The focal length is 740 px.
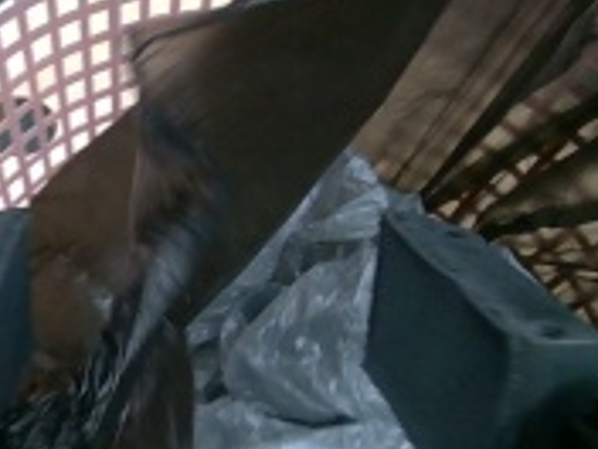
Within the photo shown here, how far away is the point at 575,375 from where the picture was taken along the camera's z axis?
0.074 meters

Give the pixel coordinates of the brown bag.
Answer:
[270,110]

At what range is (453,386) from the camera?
84 millimetres

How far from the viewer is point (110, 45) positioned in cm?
24.7

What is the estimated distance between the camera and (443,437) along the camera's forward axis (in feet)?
0.280
